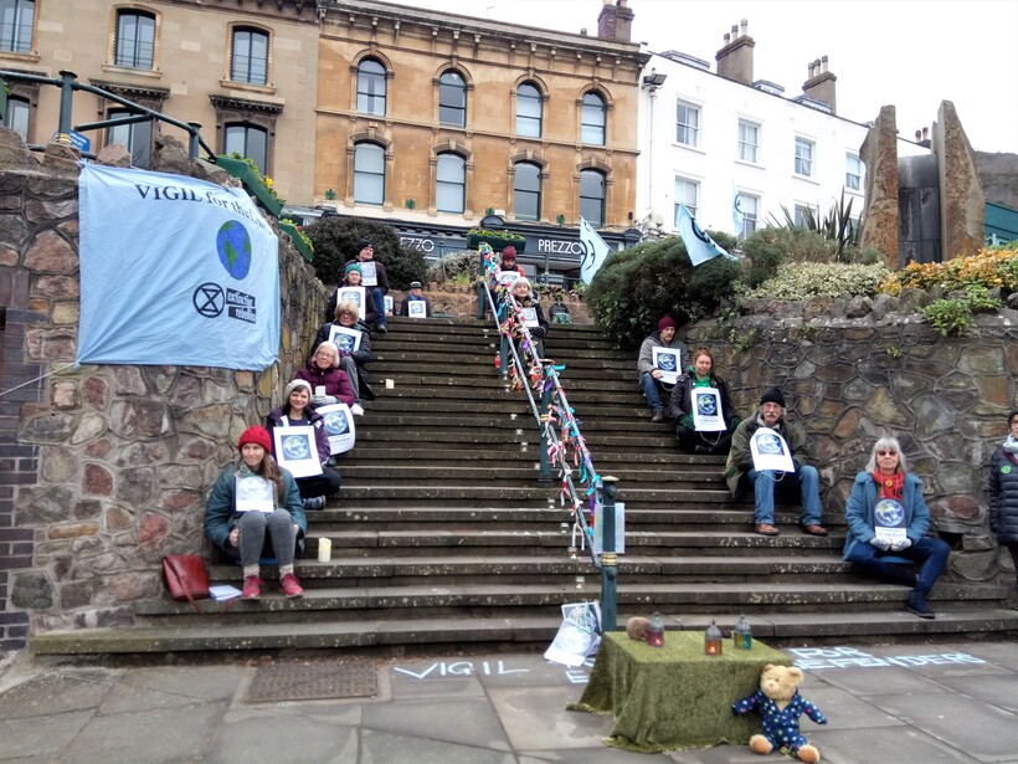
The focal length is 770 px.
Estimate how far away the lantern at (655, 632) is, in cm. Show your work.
Edge pixels: (655, 614), (655, 647)
Real size ≈ 17.8 cm
Apparent size = 647 - 614 = 33 px
Depth = focal length · real size / apparent size = 770 · 17.8 / 33 = 415.3 cm
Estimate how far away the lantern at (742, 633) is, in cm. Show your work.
Edge pixels: (742, 616), (742, 649)
Real size ≈ 18.5 cm
Apparent size = 649 - 616 = 33 px
Depth = focal length · real size / apparent size = 770 · 18.5 / 33 = 431.7 cm
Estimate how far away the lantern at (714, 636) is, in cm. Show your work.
Edge pixels: (713, 621), (713, 656)
Real size ≈ 19.0 cm
Apparent size = 656 - 621 = 35 px
Depth = focal length · real size / apparent size = 770 · 19.0 / 35 = 418.0 cm
